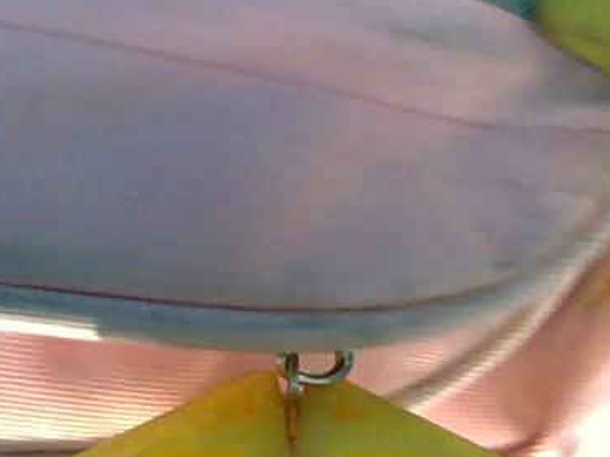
[request] What's the camera's distance to the surface at (360, 30)? Use cm. Answer in JSON.
[reply] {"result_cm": 7.9}
[request] From this vantage point, how far off is the surface at (254, 201)? Use cm. Answer in JSON.
[reply] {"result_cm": 7.7}
[request] Range to the surface at (42, 288)? Use cm. Answer in JSON.
[reply] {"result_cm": 7.1}
[request] The surface at (191, 191) from the surface at (360, 30), distance? Use cm. Answer in JSON.
[reply] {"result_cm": 2.9}
